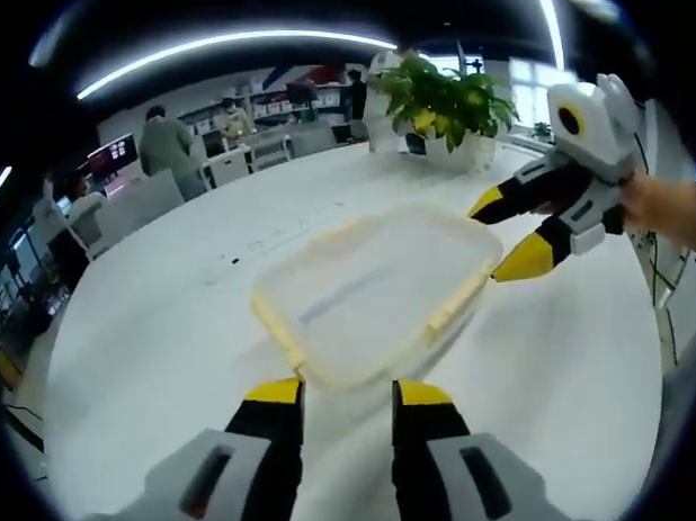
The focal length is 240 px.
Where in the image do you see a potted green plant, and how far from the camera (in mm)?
(448, 102), 421 mm

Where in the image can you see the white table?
(139, 329)

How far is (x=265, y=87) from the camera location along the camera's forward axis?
169.44 inches

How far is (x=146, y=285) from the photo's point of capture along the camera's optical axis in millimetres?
294

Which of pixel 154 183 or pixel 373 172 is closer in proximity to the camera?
pixel 373 172

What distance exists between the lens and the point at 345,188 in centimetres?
50.0

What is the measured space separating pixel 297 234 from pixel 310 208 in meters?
0.098

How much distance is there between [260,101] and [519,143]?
17.434 ft

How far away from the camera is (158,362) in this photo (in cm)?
17.1

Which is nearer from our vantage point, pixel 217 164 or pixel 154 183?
pixel 154 183

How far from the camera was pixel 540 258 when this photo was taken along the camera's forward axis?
119 millimetres

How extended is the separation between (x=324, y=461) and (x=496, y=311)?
0.192 meters

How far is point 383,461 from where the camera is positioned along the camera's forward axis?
105mm

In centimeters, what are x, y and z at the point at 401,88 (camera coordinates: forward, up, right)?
(45.7, 42.3, 13.0)

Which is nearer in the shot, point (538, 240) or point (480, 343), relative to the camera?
point (538, 240)

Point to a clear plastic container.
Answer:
(369, 289)

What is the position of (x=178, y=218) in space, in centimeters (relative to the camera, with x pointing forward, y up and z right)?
(55.5, 12.7, -49.3)

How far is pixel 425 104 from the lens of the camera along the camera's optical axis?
1.442 ft

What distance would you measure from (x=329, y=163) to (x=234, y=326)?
2.161 ft

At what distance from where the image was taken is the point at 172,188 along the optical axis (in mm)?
876
